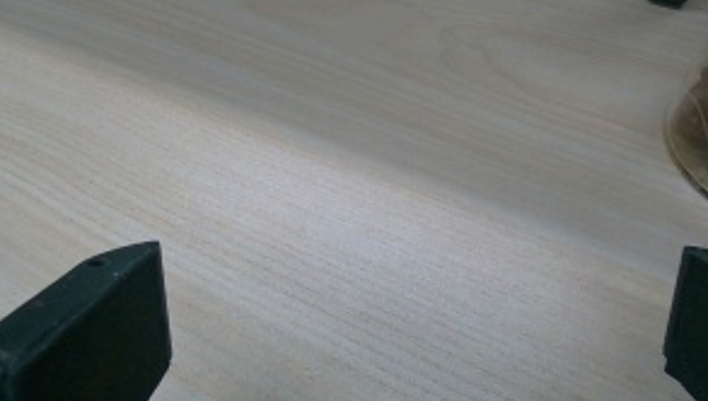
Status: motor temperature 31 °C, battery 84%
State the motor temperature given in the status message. 31 °C
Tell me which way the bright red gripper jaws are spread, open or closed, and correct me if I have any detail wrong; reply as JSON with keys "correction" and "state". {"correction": "The gripper jaws are black or very dark, not bright red.", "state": "open"}
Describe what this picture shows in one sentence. Two dark gripper jaws are held apart over a mostly bare, pale wood-grain surface, with part of a rounded see-through object at the right edge.
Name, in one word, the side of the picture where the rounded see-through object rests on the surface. Right
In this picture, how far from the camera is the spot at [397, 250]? 5.2 inches
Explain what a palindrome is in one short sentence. A palindrome is a word or phrase that reads the same forwards and backwards.
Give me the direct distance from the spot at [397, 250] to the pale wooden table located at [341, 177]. 1.1 inches
